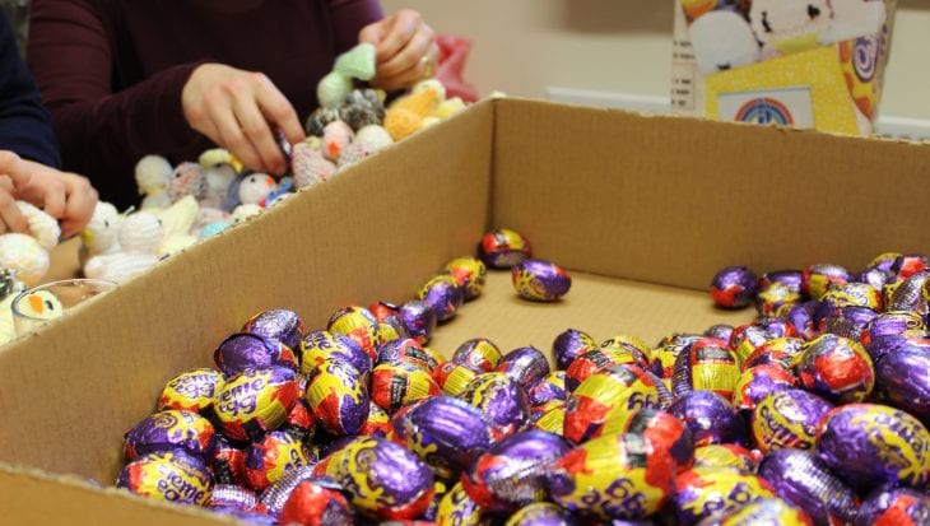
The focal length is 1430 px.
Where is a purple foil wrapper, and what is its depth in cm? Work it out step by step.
Pixel: (443, 433)
Edges: (391, 423), (491, 442)
Apparent size = √((491 - 391)² + (442 - 423)²) = 102 px
True size ≈ 5.6 cm
Distance = focal length × true size / apparent size = 1430 × 5.6 / 102 = 78.5 cm
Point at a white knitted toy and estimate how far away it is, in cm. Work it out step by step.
Pixel: (130, 251)
Edges: (96, 278), (159, 220)
Apparent size = √((159 - 96)² + (278 - 220)²) = 86 px
True size ≈ 6.3 cm
Distance = focal length × true size / apparent size = 1430 × 6.3 / 86 = 104.8 cm
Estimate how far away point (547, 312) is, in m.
1.14
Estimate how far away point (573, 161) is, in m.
1.20
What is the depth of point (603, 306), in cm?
115.2
